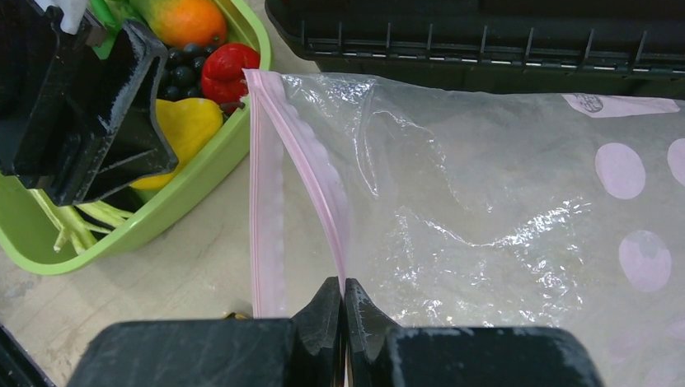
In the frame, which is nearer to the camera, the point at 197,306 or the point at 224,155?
the point at 224,155

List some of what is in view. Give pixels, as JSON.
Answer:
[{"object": "clear zip-top bag", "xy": [487, 226]}]

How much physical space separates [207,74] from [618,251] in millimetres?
353

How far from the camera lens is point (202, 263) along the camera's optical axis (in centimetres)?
33.8

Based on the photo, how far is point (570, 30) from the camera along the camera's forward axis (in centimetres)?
19.1

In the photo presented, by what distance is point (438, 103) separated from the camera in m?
0.305

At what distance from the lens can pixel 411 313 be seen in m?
0.274

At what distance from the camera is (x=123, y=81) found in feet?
0.545

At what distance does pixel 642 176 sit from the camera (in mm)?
270

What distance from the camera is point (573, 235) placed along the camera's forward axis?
0.897 feet

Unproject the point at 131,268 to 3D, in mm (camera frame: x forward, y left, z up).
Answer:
(352, 208, -74)

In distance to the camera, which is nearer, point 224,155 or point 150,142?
point 150,142

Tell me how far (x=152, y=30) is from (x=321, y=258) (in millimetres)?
276

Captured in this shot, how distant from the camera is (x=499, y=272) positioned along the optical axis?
27.4 cm

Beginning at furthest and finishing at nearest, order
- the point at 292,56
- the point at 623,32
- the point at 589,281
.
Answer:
the point at 292,56 → the point at 589,281 → the point at 623,32

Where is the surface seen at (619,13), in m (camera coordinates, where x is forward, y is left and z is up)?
(0.179, -0.141, 0.092)

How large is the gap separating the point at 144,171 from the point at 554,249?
30.2 centimetres

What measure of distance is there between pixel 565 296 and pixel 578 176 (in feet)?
0.312
